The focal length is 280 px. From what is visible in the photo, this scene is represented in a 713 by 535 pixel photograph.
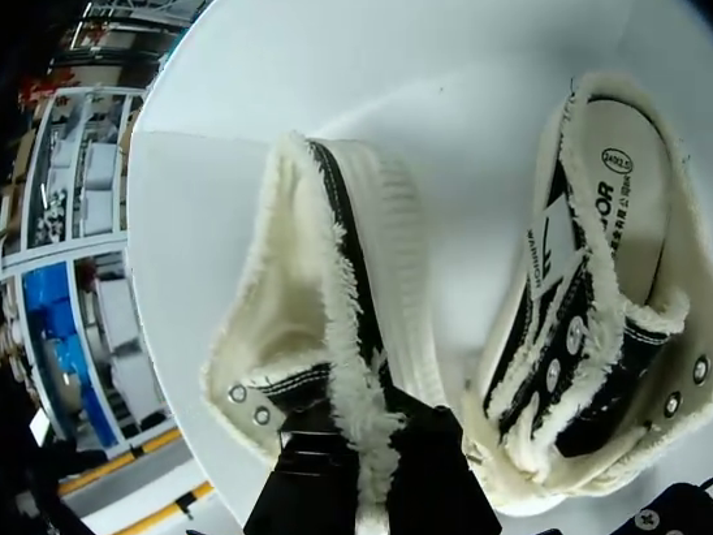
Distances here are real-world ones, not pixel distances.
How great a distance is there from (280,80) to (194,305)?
142 millimetres

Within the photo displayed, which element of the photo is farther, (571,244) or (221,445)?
(221,445)

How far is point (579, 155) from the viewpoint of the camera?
0.246 feet

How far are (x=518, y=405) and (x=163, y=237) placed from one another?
0.672 ft

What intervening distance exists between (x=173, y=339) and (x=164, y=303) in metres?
0.02

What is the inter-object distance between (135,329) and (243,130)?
1.71 m

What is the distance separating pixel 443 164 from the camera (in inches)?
6.06

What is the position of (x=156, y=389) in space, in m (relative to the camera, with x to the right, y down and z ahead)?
(-1.246, 0.716, 1.236)

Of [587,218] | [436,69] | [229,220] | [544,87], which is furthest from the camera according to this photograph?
[229,220]

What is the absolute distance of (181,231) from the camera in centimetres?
14.3

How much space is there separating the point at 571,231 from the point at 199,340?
191mm

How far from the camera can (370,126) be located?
0.577ft

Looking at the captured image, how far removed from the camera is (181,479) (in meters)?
0.96

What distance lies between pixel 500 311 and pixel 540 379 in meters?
0.06

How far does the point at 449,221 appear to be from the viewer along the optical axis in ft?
0.52

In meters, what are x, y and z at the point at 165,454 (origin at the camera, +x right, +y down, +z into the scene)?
(-1.169, 1.079, 1.053)

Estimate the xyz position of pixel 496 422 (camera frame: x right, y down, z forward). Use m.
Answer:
(0.070, 0.077, 0.110)

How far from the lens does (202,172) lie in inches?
6.22

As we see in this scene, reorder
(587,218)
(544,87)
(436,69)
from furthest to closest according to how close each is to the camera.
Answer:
(436,69)
(544,87)
(587,218)

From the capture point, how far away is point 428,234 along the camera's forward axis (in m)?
0.17

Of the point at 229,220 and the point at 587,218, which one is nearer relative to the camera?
the point at 587,218

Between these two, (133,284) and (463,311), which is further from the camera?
(463,311)

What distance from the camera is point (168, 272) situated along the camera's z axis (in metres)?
0.13
